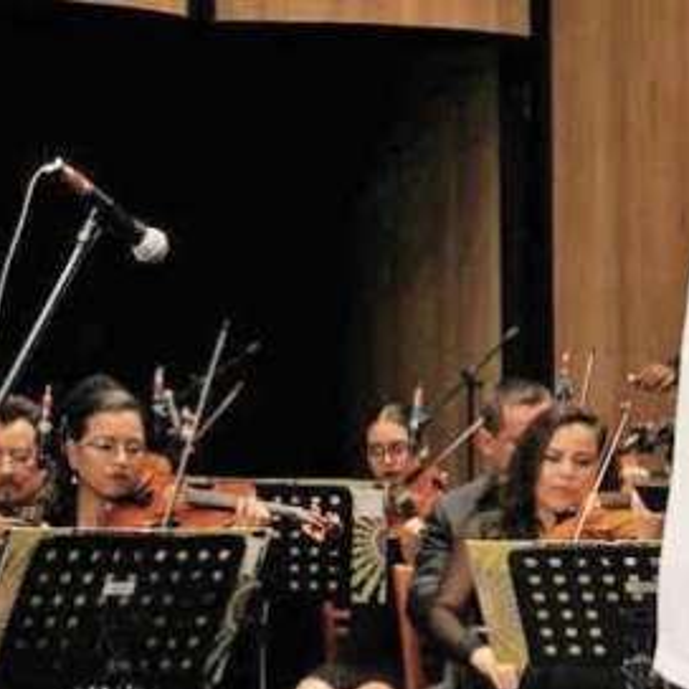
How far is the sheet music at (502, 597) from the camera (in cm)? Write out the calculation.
Endpoints: (521, 540), (517, 671)
Actual span ≈ 29.2 cm
Apparent span = √((521 − 517)² + (671 − 540)²) = 131 px
Focal length ≈ 2860 px
Depth = focal length × actual span ÷ apparent span = 2860 × 29.2 ÷ 131 = 637.5 cm
